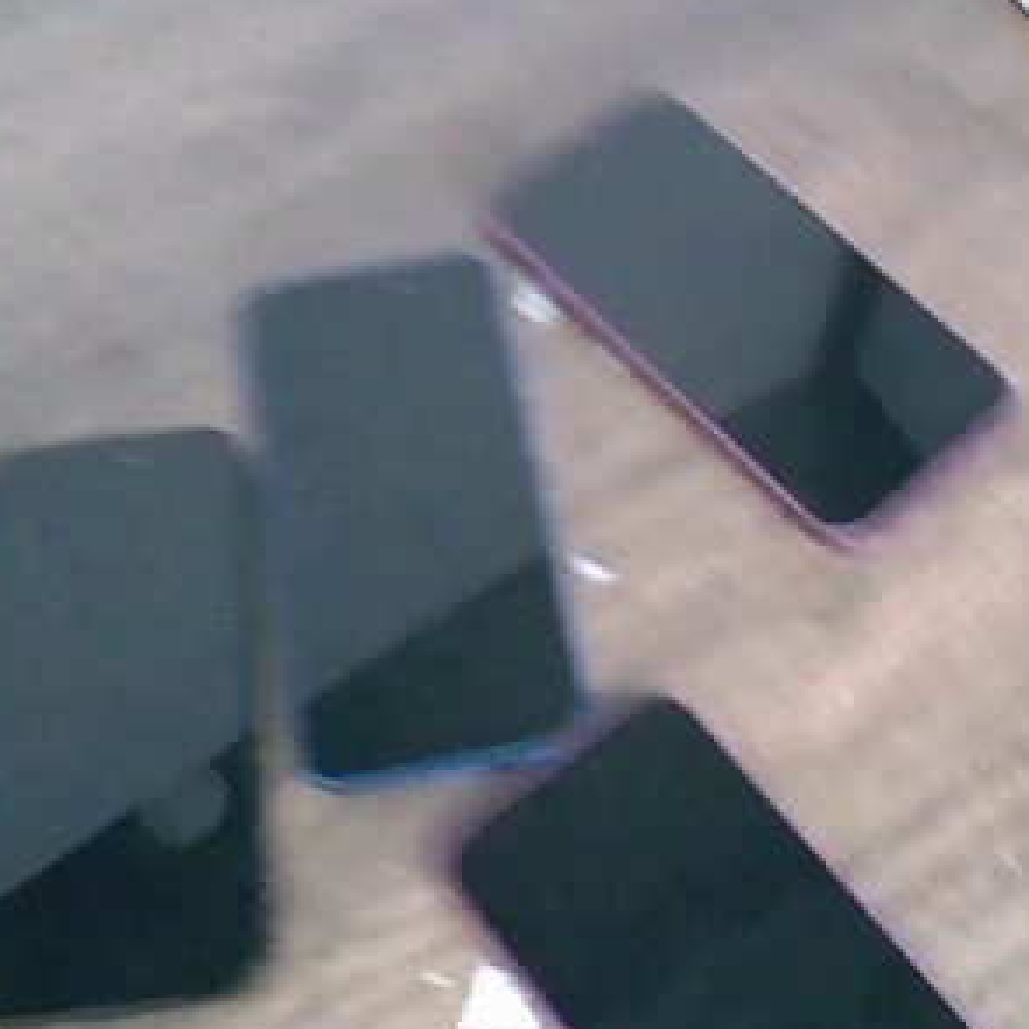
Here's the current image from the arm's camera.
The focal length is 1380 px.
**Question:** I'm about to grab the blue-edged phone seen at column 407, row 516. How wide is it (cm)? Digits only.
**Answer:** 6.9

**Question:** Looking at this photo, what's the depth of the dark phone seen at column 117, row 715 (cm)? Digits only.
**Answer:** 32.8

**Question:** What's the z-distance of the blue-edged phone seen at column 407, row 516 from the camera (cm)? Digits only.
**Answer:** 34.9

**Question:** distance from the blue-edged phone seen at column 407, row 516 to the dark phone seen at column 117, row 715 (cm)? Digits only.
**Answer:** 8.6

